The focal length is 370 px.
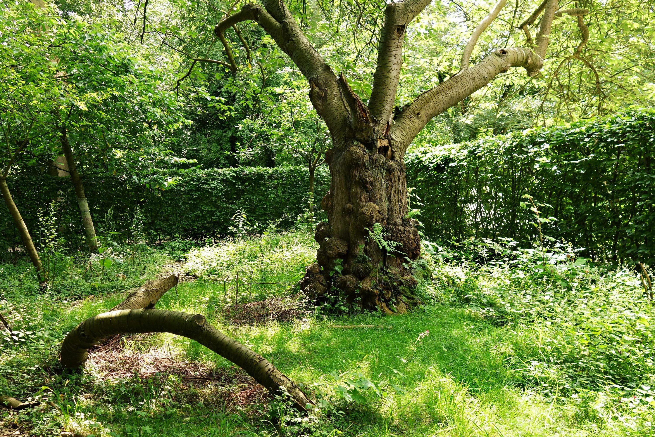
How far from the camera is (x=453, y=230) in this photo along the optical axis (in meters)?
7.90

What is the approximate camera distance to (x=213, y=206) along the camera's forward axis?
40.7ft

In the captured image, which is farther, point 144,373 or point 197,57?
point 197,57

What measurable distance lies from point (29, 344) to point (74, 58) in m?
6.98

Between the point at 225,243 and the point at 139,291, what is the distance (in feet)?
20.2

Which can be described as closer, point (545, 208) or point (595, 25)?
point (545, 208)

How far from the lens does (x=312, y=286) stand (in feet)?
15.9

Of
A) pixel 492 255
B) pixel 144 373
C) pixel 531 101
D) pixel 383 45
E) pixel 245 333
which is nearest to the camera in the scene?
pixel 144 373

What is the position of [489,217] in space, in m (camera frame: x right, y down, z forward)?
(3.07, -0.03, 7.01)

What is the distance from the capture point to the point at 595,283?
450cm

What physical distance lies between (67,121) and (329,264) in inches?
249

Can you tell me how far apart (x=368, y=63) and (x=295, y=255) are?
18.4ft

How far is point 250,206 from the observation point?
12570mm

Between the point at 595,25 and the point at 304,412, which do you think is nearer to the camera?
the point at 304,412

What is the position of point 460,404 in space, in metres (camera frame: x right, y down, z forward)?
(0.89, 1.25, 2.49)

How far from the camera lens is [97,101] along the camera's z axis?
7.60 metres

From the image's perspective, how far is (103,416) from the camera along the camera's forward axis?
247cm

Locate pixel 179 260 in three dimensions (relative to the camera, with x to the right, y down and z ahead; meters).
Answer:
(-3.87, 1.09, 9.67)

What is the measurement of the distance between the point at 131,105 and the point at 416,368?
8577 millimetres

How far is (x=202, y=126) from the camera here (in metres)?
20.8

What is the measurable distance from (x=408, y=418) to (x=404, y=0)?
5253mm

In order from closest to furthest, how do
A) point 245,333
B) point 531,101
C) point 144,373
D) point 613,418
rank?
point 613,418 < point 144,373 < point 245,333 < point 531,101

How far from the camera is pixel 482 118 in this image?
49.0 ft
